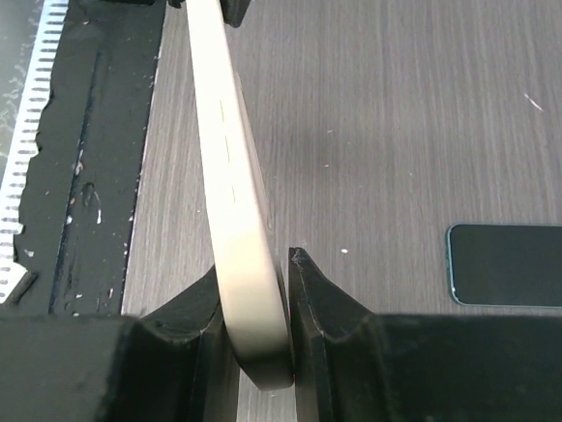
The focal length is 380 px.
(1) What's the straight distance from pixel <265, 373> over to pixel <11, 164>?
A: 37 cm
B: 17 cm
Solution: A
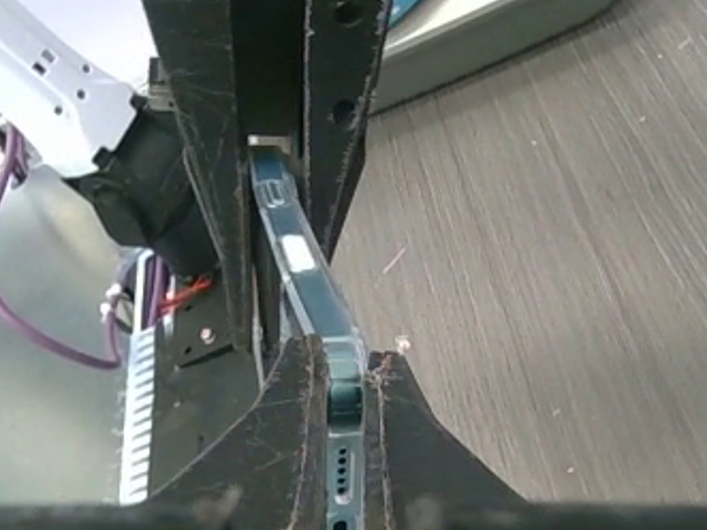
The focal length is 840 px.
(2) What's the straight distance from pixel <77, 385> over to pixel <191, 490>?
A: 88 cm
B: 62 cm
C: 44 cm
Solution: B
